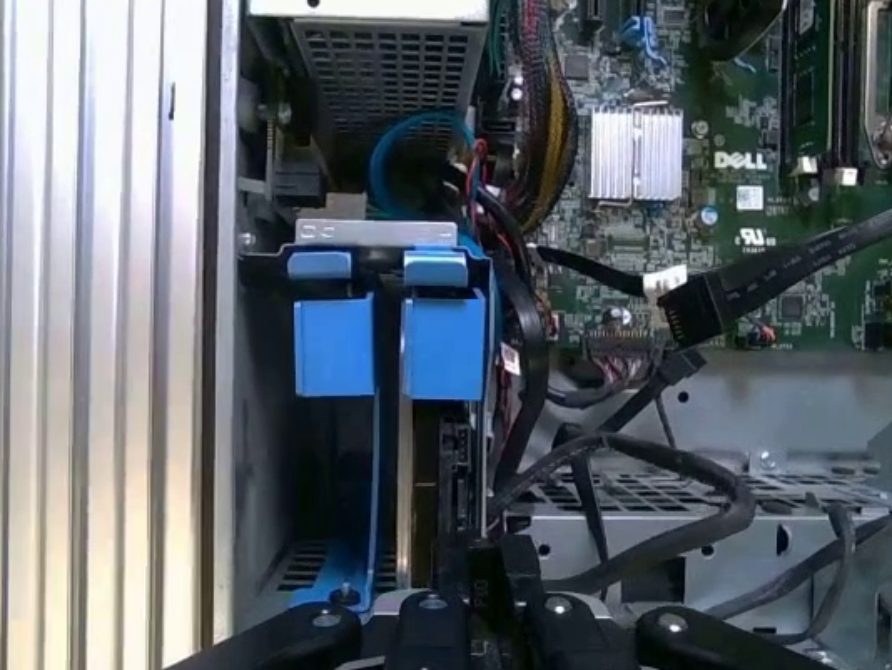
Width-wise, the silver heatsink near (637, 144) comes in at 0.042 metres.
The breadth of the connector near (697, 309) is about 0.013 metres.
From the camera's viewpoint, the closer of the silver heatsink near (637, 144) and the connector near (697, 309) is the connector.
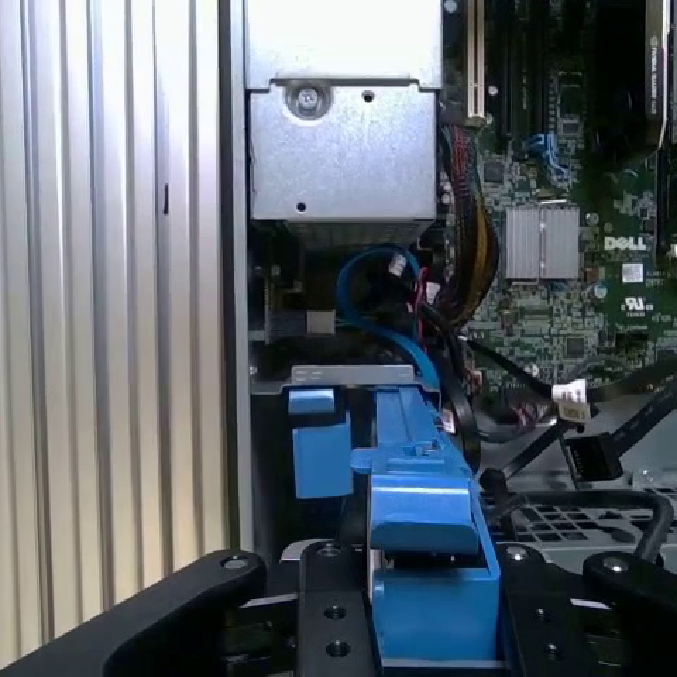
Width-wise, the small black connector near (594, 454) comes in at 0.014 metres.
